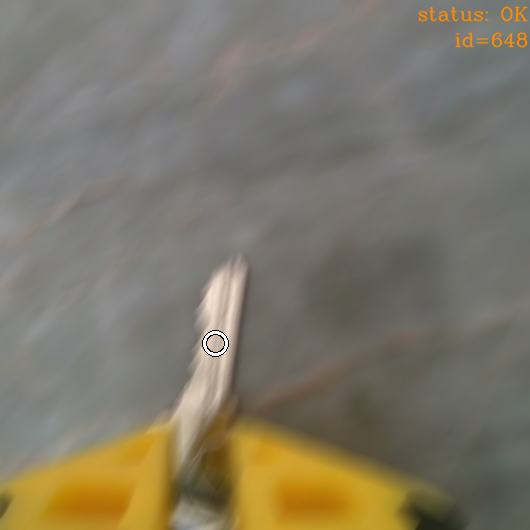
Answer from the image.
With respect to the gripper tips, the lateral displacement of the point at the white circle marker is 0.3 cm right.
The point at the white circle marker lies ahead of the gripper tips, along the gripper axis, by 1.6 cm.
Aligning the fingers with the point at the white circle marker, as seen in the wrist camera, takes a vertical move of 1.3 cm up.
